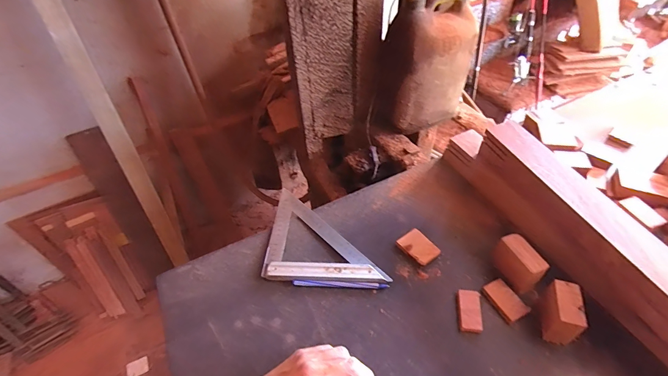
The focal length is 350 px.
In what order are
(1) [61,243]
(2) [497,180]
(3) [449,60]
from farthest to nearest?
1. (1) [61,243]
2. (3) [449,60]
3. (2) [497,180]

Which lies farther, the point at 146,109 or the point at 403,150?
the point at 146,109

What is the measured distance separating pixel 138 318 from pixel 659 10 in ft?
9.945

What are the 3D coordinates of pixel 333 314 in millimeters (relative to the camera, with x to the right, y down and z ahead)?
(-1, 175, 483)

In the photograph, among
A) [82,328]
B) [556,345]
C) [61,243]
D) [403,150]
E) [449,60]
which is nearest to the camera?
[556,345]

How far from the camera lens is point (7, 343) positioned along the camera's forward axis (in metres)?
1.178

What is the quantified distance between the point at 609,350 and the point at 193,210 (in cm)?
142.5

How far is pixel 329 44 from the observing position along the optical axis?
68.2 cm

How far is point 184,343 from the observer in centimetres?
45.8

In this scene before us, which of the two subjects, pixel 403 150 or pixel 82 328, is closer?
pixel 403 150

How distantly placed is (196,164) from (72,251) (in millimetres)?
495

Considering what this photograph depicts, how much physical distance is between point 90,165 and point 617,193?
1.406 meters

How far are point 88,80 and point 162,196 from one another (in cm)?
67.4

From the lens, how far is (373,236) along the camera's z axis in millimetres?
566

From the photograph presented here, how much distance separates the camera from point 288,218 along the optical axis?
0.600m

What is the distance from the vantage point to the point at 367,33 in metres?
0.719

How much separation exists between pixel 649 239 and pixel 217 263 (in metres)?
0.579

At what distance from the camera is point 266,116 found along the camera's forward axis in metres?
1.215

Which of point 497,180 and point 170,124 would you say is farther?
point 170,124

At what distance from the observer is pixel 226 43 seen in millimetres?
1196

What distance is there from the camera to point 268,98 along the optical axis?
3.792ft

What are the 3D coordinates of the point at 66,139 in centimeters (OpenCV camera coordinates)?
(-84.6, -15.4, 110.1)

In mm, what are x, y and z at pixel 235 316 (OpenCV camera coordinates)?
(-138, 180, 486)
